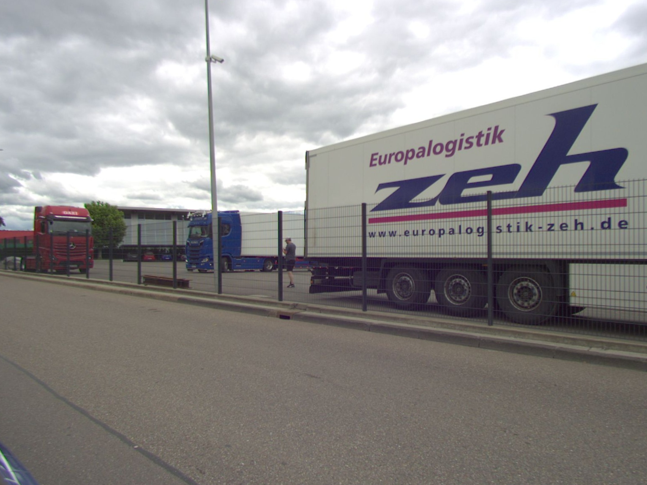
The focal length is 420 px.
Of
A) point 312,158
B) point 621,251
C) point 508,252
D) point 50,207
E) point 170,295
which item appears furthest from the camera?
point 50,207

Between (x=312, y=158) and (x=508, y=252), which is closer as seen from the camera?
(x=508, y=252)

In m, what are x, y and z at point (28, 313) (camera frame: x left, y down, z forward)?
(7.21, 1.70, 10.53)

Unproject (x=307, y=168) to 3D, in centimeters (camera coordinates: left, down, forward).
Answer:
(41, -196, 1150)

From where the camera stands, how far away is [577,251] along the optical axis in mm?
6712

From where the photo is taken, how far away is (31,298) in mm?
14505

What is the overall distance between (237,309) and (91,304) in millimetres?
5043

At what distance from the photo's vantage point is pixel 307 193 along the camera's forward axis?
37.6 ft

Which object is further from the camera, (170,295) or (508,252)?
(170,295)

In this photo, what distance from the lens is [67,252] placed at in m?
20.0

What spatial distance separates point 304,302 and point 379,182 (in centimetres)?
347

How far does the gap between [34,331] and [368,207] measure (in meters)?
7.21

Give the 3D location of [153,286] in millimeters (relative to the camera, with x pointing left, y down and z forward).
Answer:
(5766, 1461, 14446)

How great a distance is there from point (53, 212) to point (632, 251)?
88.3 ft

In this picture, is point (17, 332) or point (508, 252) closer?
point (508, 252)

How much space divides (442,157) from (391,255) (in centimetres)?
237

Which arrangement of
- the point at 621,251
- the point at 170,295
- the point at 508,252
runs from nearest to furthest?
the point at 621,251 < the point at 508,252 < the point at 170,295

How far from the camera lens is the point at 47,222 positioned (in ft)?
78.5

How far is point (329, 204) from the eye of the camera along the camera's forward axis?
10.8 m

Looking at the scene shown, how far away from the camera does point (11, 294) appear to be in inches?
624

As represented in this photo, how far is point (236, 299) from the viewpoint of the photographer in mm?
10878

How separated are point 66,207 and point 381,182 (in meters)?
22.6

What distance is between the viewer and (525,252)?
23.9 ft
